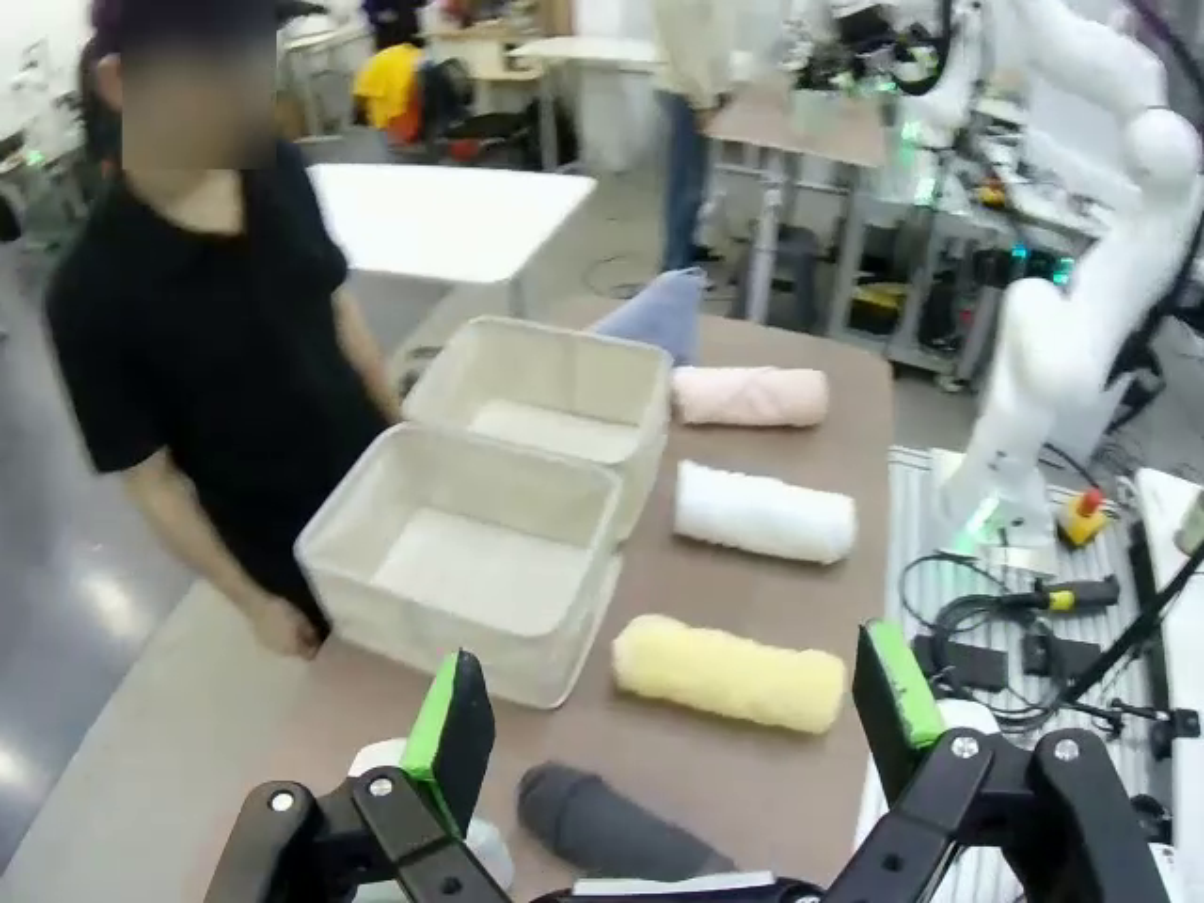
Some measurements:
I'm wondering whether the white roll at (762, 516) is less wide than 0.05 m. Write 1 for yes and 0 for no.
0
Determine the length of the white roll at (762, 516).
The object referred to as the white roll at (762, 516) is roughly 0.213 m long.
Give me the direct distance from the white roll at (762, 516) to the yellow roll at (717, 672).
The 3D distance between the white roll at (762, 516) and the yellow roll at (717, 672) comes to 0.212 m.
